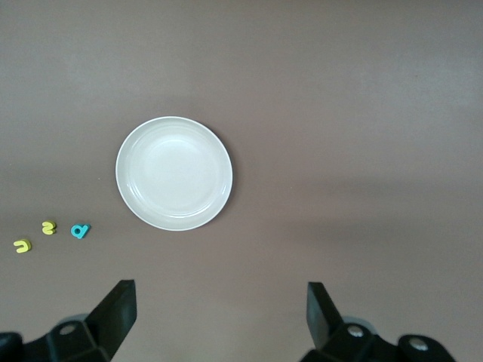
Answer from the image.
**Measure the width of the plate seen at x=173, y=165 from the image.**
19.8 centimetres

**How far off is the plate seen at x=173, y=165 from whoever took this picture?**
51.1 centimetres

